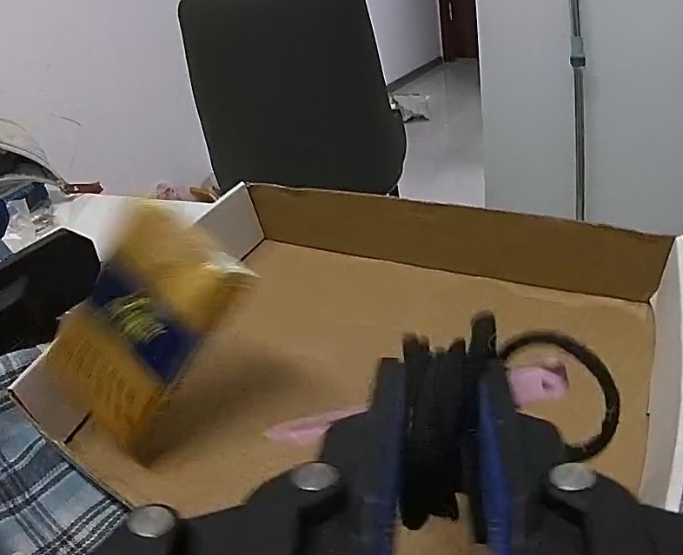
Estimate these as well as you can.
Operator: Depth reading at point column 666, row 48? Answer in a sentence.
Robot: Point column 666, row 48 lies at roughly 92 cm from the camera.
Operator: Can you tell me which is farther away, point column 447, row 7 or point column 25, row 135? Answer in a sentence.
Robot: Comparing point column 447, row 7 with point column 25, row 135, the object at greater depth is point column 447, row 7.
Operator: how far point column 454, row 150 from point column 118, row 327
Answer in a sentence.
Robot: The Euclidean distance from point column 454, row 150 to point column 118, row 327 measures 245 cm.
